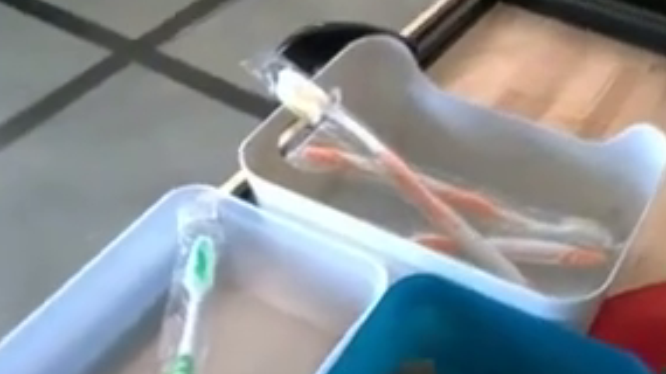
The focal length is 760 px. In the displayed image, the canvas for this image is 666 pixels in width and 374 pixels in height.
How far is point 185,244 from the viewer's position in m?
0.404

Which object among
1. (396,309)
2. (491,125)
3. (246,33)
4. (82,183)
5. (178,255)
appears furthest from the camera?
(246,33)

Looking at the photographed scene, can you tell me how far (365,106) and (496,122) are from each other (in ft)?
0.259

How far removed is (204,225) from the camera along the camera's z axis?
1.326 feet

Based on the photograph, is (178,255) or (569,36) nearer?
(178,255)

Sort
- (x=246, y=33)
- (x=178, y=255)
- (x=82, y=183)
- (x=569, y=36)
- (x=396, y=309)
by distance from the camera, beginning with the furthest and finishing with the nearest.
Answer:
1. (x=246, y=33)
2. (x=82, y=183)
3. (x=569, y=36)
4. (x=178, y=255)
5. (x=396, y=309)

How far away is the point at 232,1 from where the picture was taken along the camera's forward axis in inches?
93.22

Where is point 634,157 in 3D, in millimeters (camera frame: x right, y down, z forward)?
(162, -17, 391)

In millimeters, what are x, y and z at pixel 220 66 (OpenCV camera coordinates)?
(-279, -308, 2127)

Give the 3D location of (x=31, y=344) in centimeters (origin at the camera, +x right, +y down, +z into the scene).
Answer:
(-12.8, 7.0, 35.1)

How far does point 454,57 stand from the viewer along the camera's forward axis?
58.0cm

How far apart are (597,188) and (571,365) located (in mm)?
131

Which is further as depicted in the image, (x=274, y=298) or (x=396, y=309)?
(x=274, y=298)

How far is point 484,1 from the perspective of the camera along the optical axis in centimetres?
61.8

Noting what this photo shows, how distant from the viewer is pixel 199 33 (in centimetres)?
224.4

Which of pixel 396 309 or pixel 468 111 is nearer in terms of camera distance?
pixel 396 309

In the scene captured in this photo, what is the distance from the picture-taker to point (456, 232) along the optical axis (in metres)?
0.400

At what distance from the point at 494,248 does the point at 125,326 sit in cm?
19.1

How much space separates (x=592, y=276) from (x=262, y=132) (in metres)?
0.191

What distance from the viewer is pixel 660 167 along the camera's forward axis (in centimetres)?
36.6

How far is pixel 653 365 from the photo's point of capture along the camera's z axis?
35.2 cm

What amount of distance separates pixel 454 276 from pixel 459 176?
12.4cm

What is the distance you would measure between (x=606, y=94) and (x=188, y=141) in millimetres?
1477
